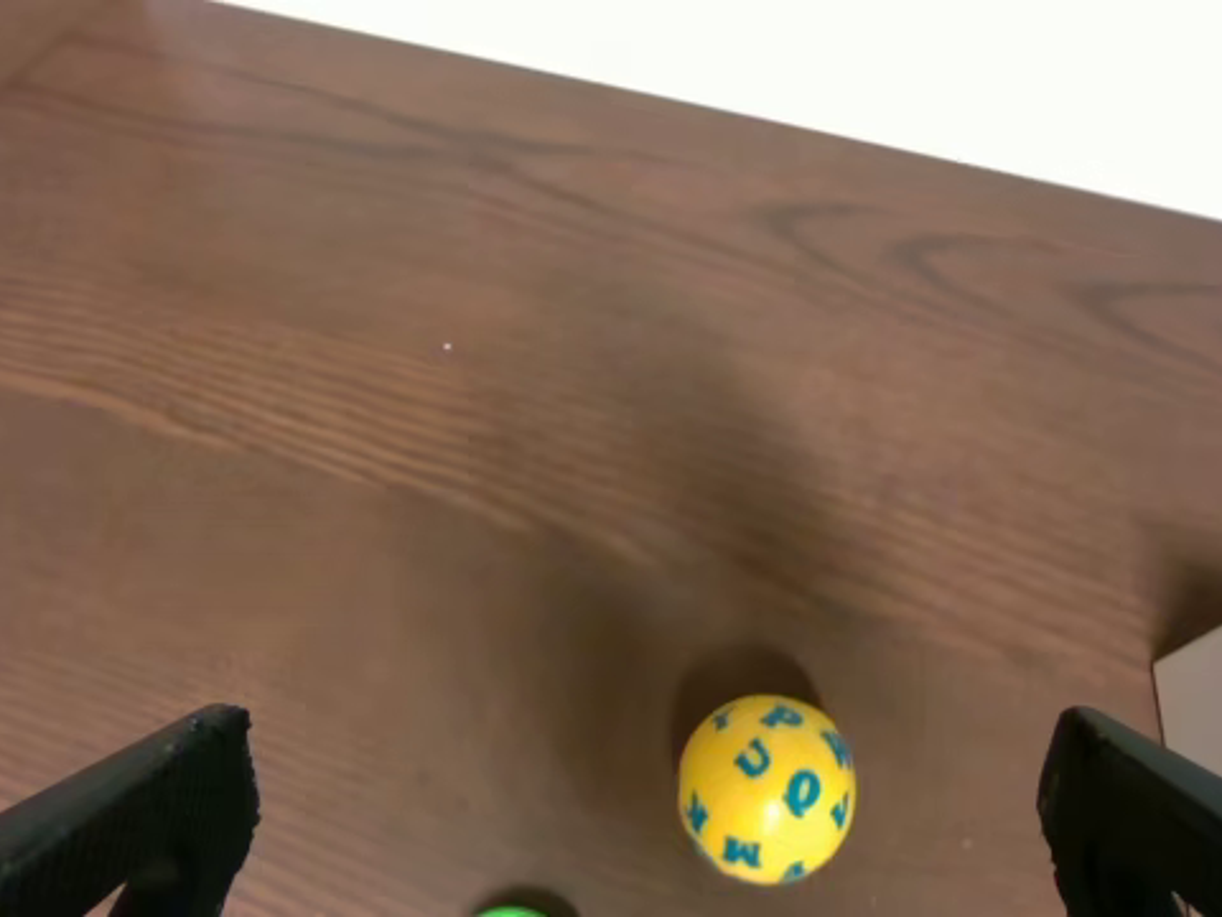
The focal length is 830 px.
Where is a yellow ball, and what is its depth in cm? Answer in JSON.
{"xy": [765, 775], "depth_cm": 28.1}
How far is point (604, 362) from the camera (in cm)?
45.4
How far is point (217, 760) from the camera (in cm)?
9.0
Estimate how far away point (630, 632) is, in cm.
37.3
